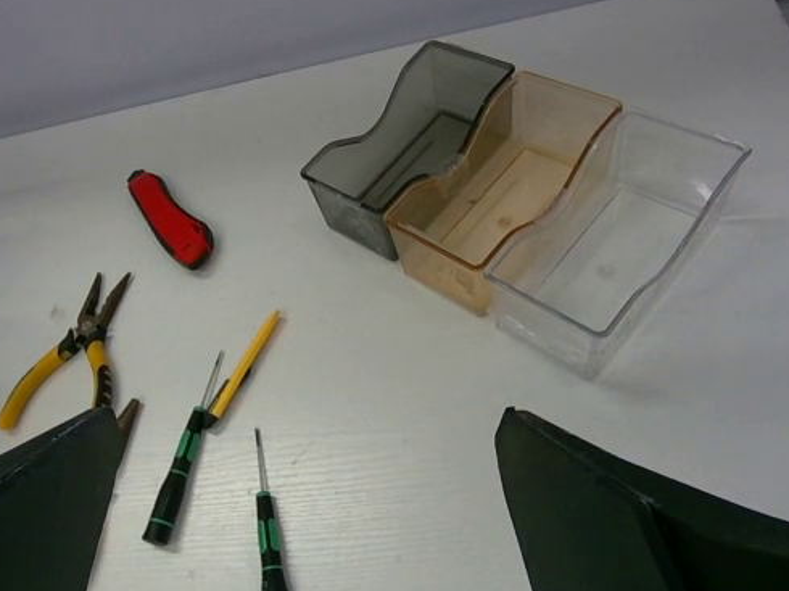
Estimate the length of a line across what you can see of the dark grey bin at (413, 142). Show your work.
True span ≈ 16.7 cm
Opposite edges: (338, 230), (455, 47)
Span in the image = sqrt((455 - 338)^2 + (230 - 47)^2) = 217 px
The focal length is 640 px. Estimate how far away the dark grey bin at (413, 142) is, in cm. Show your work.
Distance from the camera = focal length * true span / span in the image = 640 * 16.7 / 217 = 49.3 cm
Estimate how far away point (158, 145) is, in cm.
63.4
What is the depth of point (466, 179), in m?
0.48
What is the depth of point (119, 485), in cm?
45.1
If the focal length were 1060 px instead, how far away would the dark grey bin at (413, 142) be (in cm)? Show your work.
Distance from the camera = focal length * true span / span in the image = 1060 * 16.7 / 217 = 81.6 cm
